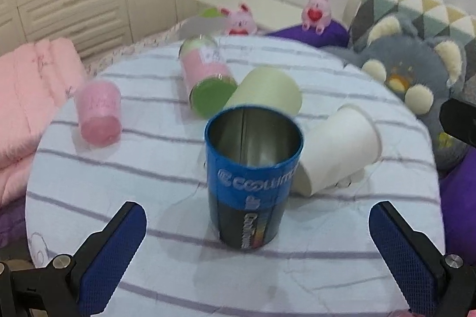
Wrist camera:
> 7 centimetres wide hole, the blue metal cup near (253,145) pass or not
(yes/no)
yes
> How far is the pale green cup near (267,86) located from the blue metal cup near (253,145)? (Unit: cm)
9.0 centimetres
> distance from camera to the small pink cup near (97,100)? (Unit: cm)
28.6 centimetres
